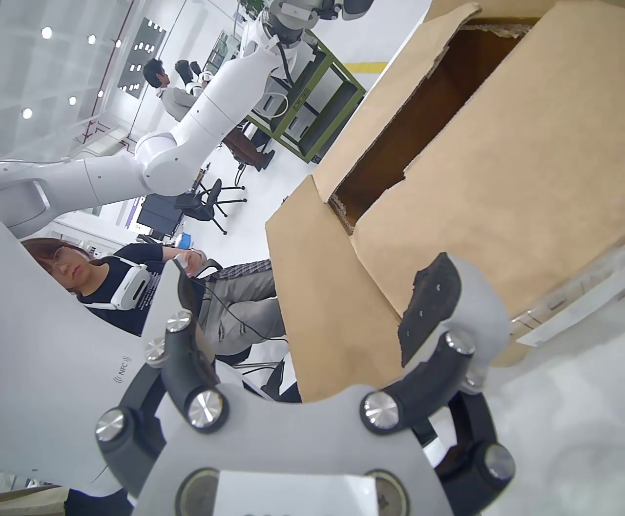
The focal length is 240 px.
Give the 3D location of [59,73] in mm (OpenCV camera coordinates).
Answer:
(-4312, -3138, 3651)

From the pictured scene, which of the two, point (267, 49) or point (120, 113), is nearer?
point (267, 49)

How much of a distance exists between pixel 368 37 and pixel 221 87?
2.39 meters

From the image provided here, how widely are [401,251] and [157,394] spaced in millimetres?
177

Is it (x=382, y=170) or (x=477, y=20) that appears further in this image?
(x=382, y=170)

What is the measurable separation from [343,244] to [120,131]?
22.859 ft

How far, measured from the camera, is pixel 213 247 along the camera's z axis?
11.181ft

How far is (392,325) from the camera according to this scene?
6.90 inches

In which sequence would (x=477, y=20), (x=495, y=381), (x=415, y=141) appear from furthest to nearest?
(x=415, y=141)
(x=495, y=381)
(x=477, y=20)

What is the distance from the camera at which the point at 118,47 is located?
14.786 ft

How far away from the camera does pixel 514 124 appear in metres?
0.15

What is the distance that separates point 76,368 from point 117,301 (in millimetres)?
650

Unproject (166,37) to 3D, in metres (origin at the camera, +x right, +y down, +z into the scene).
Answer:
(-2.938, -4.569, 4.658)

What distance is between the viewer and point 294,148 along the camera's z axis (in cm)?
183.9

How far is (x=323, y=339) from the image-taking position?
219mm

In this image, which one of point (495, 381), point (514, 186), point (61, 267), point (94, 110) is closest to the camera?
point (514, 186)

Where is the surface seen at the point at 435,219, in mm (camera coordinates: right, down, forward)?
(100, -23, 173)

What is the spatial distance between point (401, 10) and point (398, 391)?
9.060 ft

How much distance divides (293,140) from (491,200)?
6.784ft

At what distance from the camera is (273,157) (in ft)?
9.38

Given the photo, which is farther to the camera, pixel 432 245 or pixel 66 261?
pixel 66 261

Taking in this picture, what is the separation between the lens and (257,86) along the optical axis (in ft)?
1.42

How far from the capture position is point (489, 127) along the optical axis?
0.524 ft
